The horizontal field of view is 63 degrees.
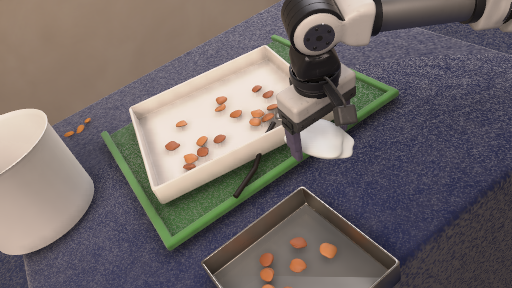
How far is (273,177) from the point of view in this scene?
2.909ft

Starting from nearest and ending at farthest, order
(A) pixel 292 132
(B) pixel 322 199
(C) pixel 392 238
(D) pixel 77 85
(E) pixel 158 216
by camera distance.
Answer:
1. (A) pixel 292 132
2. (C) pixel 392 238
3. (B) pixel 322 199
4. (E) pixel 158 216
5. (D) pixel 77 85

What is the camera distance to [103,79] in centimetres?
242.0

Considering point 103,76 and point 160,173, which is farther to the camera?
point 103,76

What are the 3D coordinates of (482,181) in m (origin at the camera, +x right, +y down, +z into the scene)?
(0.413, 0.068, 0.764)

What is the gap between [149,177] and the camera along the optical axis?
90.9 cm

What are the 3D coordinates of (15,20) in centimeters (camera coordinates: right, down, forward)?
(-118.5, -60.8, 206.3)

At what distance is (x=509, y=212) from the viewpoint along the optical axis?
849mm

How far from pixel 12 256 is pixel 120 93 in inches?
48.32

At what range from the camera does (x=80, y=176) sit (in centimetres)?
99.8

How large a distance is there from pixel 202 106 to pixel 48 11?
1.434 metres

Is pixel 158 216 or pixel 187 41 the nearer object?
pixel 158 216

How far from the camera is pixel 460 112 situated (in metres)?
0.910

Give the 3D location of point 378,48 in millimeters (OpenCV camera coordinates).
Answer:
(347, -270, 1185)

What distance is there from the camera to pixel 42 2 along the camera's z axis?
2089mm

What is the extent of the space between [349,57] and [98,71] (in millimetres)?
1674

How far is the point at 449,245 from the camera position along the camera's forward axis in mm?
762

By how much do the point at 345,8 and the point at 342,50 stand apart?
2.509ft

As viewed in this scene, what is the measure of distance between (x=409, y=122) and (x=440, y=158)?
12.8 cm

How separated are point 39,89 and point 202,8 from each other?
1.035 meters

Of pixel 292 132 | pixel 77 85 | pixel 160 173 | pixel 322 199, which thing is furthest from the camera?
pixel 77 85

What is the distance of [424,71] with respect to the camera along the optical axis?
3.445ft
